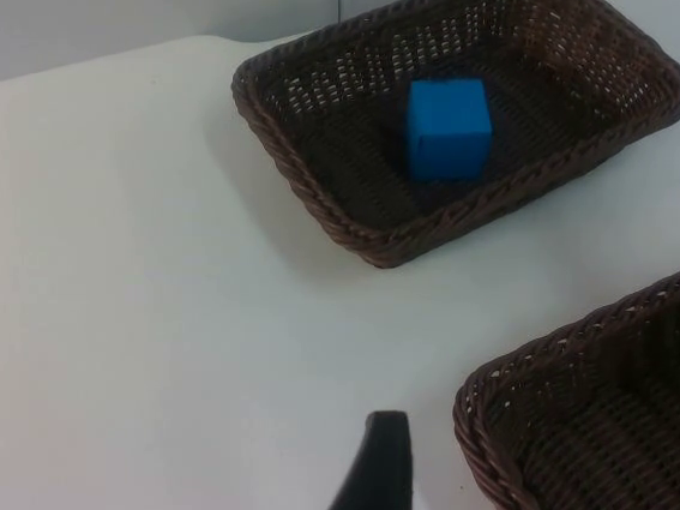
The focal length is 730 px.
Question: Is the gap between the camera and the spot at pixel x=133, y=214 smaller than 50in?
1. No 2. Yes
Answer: 2. Yes

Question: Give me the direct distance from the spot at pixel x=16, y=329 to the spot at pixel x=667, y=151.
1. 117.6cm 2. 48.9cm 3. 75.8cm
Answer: 2. 48.9cm

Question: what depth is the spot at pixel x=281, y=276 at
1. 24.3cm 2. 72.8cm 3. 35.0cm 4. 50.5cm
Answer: 4. 50.5cm

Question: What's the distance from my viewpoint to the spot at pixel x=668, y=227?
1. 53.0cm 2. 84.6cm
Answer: 1. 53.0cm

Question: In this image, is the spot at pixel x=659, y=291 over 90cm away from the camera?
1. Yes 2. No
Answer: 2. No

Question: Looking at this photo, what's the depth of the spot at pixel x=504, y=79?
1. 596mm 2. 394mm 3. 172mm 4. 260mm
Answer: 1. 596mm

